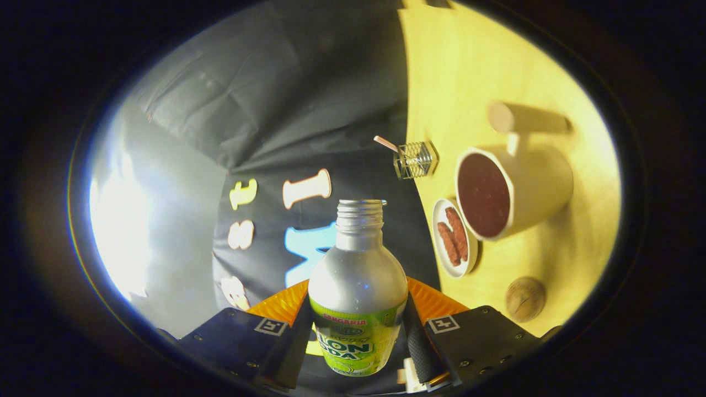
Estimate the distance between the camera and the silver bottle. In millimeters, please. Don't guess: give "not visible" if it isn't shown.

85 millimetres

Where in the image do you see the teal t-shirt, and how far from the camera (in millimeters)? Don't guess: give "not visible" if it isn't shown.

not visible

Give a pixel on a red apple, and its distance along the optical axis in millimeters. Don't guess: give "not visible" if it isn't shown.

not visible

